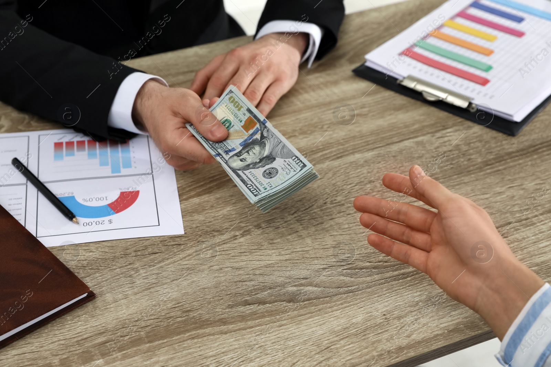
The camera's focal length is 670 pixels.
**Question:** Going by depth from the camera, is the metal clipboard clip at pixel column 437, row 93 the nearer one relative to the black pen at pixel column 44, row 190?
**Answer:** No.

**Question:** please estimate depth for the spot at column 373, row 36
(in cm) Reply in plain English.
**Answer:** The spot at column 373, row 36 has a depth from the camera of 106.0 centimeters.

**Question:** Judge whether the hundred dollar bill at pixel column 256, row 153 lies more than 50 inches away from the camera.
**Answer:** No.

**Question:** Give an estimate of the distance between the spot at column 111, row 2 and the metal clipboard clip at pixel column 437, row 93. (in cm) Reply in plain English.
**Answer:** The vector from the spot at column 111, row 2 to the metal clipboard clip at pixel column 437, row 93 has a length of 54.0 centimeters.

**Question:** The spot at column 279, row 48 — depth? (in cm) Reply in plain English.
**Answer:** The distance between the lens and the spot at column 279, row 48 is 98.4 centimeters.

